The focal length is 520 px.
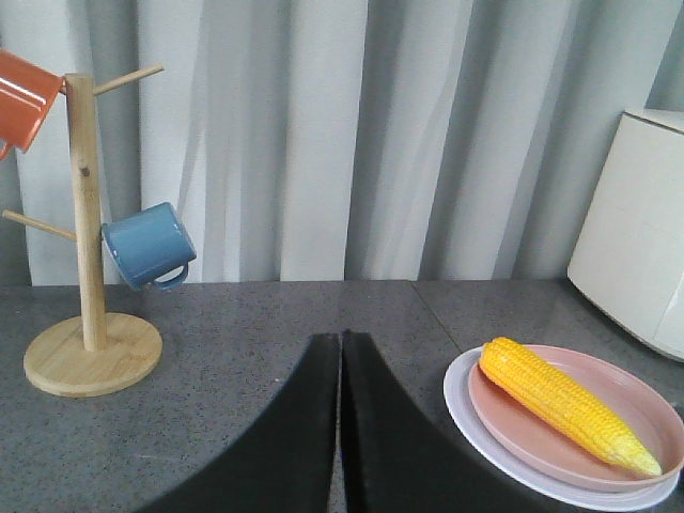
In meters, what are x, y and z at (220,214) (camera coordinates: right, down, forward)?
(-0.154, -0.039, 0.687)

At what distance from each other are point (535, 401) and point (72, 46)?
58.6cm

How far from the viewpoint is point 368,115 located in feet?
2.301

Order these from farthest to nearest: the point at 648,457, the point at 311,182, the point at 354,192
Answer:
the point at 354,192 > the point at 311,182 > the point at 648,457

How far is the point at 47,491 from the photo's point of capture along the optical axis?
0.414 meters

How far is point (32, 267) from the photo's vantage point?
664mm

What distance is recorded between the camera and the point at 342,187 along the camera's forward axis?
2.315 feet

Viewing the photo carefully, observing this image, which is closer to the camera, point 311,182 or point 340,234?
point 311,182

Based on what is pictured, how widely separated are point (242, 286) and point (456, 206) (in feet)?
1.133

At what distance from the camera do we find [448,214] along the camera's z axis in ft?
2.677

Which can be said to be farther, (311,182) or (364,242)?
(364,242)

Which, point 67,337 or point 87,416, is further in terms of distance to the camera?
point 67,337

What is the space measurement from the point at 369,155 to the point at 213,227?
0.761 ft

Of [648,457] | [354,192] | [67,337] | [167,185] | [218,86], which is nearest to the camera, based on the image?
[648,457]

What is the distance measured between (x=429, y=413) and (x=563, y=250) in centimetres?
47.5

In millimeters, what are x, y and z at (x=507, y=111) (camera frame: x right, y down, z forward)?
(234, -184, 734)

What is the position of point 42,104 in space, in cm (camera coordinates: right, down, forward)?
(-23.1, -10.9, 41.3)

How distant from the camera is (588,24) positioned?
728 millimetres

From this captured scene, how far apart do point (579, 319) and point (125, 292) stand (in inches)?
25.18

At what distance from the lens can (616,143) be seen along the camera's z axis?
2.546ft

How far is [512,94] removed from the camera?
28.47 inches

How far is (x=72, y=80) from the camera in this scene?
1.415ft

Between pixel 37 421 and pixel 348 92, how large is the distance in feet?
1.558
